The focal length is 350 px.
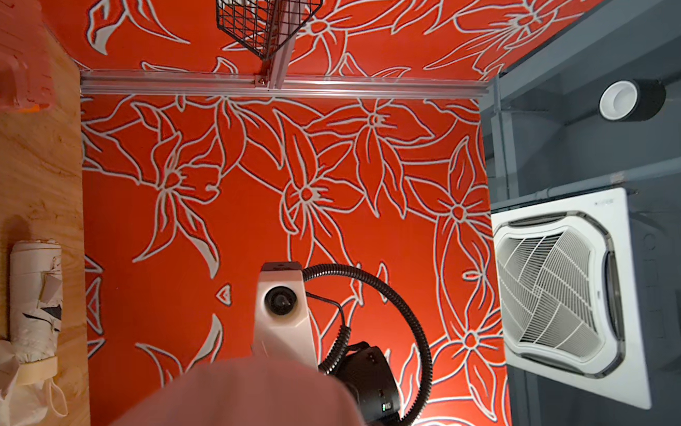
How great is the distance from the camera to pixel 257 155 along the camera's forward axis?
795mm

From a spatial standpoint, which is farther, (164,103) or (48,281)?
(164,103)

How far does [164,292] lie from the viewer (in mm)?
690

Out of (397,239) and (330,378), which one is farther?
(397,239)

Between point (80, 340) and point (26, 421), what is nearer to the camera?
point (26, 421)

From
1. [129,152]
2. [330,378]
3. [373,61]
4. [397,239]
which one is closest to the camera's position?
[330,378]

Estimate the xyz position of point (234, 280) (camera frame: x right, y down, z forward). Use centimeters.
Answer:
(-23.6, 14.0, 73.8)

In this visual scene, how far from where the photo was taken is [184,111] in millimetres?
760

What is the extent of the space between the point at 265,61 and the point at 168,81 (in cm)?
21.9

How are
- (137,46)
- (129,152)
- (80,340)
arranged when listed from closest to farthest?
(80,340)
(137,46)
(129,152)

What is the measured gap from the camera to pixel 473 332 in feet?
2.90

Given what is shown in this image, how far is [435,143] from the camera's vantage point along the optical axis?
36.78 inches

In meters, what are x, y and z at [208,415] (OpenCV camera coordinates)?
(-0.035, 0.051, 0.085)

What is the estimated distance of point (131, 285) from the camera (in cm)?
67.2

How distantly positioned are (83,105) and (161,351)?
1.716 ft

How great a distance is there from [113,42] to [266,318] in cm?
63.3

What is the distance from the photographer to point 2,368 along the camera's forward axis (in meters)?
0.29

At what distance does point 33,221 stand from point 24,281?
0.10 m

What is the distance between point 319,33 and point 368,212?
0.37 m

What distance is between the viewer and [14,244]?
1.232ft

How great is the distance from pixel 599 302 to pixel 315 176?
1.28 meters

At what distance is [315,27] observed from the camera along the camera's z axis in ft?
2.18

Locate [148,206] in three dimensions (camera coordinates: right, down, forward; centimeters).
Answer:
(-41.7, -1.4, 70.6)
